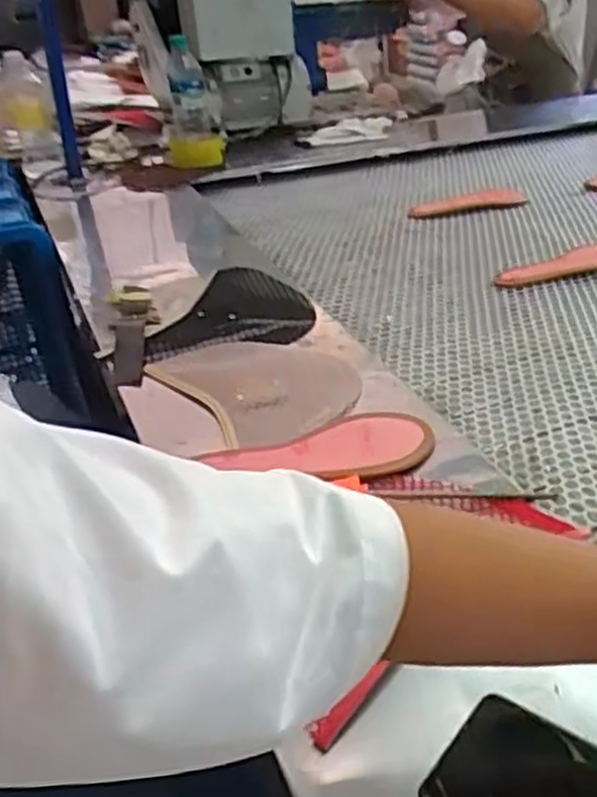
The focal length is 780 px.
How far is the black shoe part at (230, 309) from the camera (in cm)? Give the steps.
Endpoints: (146, 337), (316, 314)
Actual size ≈ 20.0 cm
Size in pixels = √((316 - 146)² + (337 - 314)²) = 172 px
Depth = focal length × actual size / size in pixels = 780 × 20.0 / 172 = 90.7 cm
